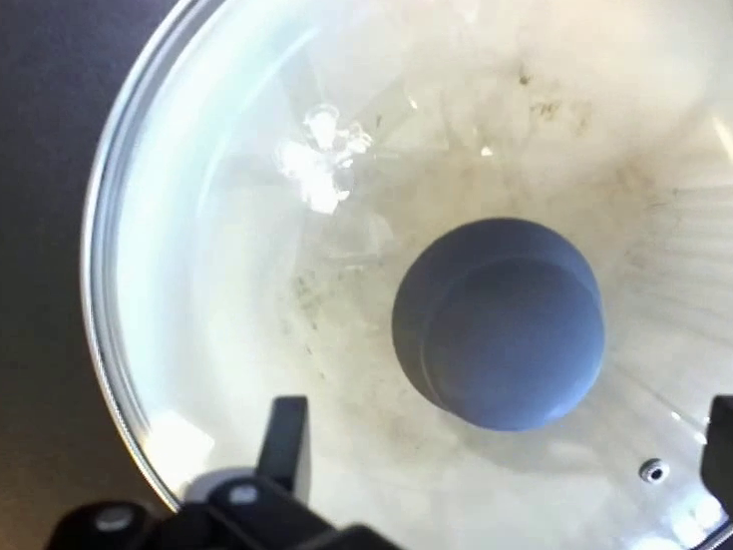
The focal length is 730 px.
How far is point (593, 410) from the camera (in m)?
0.336
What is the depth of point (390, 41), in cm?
28.4
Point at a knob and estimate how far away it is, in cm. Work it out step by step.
Location: (509, 334)
Endpoints: (391, 324), (603, 324)
Apparent span = 603 - 391 = 212 px
Real span: about 6.1 cm
Depth = focal length * real span / apparent span = 730 * 6.1 / 212 = 21.0 cm
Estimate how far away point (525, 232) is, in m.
0.210
